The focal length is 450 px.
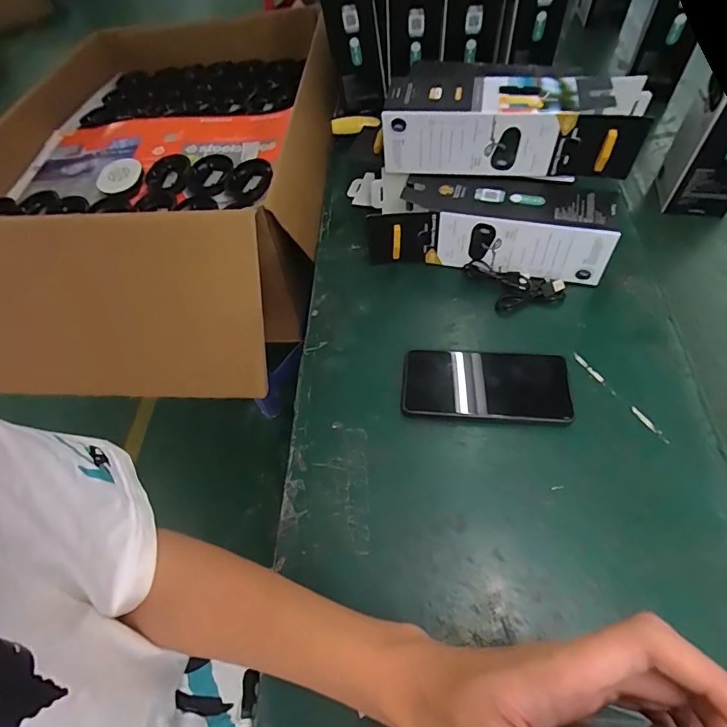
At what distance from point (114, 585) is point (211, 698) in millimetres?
168

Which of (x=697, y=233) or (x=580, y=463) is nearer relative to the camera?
(x=580, y=463)

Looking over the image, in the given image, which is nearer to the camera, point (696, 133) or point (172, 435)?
point (696, 133)

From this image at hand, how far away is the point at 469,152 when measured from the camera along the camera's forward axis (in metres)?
0.507

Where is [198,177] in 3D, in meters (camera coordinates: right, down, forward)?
(-0.290, -0.326, 0.787)

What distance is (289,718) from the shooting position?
0.335 m

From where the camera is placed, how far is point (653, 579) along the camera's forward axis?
0.358 m

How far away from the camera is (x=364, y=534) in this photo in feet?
1.309

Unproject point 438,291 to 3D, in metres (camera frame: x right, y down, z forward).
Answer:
(0.089, -0.085, 0.532)

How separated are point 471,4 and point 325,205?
329 millimetres

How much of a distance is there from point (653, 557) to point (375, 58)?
745 mm

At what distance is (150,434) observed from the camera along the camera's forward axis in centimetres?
122.1

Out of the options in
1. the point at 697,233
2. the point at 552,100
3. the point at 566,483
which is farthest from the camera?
the point at 697,233

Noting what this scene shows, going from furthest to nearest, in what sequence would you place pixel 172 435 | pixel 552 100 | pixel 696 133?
pixel 172 435
pixel 696 133
pixel 552 100

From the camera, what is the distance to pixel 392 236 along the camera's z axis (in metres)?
0.530

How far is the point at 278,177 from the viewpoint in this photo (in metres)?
0.648

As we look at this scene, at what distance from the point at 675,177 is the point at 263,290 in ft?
1.907

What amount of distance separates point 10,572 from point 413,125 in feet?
1.676

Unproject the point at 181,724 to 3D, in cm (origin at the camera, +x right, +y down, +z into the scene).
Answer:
(-14.9, 29.7, 36.6)

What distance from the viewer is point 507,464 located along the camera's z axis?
1.384ft

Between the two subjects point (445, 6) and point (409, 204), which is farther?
point (445, 6)

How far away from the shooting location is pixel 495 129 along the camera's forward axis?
0.483 meters

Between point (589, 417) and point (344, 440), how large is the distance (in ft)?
0.789
